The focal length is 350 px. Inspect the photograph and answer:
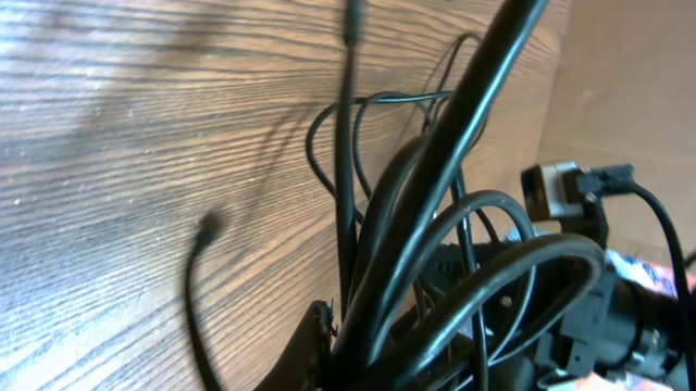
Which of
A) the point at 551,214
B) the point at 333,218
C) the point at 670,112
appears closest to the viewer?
the point at 551,214

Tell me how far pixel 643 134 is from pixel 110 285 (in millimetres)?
907

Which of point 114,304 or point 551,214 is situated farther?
point 551,214

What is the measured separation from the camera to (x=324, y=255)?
0.31m

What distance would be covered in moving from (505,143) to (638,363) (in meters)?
0.46

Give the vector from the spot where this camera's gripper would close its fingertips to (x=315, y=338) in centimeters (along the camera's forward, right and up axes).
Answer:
(-2.4, -0.6, 0.5)

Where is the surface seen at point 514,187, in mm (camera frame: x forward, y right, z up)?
(745, 351, 19)

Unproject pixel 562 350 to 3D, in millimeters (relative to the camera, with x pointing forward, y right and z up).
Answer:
(203, 124, -89)

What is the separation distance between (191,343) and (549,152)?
0.85 meters

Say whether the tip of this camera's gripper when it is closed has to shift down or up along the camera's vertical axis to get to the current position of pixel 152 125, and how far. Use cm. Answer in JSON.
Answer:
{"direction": "up", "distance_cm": 6.8}

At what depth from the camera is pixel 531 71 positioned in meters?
0.62

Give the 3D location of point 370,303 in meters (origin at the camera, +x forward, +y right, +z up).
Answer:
(0.074, 0.004, -0.022)

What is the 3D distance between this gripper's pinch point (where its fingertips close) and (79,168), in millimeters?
139

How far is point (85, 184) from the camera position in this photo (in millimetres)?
156

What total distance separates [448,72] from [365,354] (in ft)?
1.23

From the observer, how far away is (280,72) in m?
0.22

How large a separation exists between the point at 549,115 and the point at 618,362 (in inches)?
28.04

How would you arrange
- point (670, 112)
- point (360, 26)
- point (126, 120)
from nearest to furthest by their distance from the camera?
point (126, 120), point (360, 26), point (670, 112)

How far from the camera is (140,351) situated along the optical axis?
19.9 centimetres

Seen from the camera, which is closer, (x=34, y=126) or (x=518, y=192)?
(x=34, y=126)

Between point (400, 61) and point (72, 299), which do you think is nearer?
point (72, 299)

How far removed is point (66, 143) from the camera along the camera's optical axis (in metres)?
0.15

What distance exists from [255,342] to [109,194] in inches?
6.24

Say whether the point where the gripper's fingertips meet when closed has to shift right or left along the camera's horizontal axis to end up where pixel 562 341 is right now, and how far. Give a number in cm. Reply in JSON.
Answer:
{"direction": "right", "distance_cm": 12.5}

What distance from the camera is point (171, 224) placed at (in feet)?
0.63

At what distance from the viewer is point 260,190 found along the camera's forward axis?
0.23 metres

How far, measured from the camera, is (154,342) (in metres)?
0.20
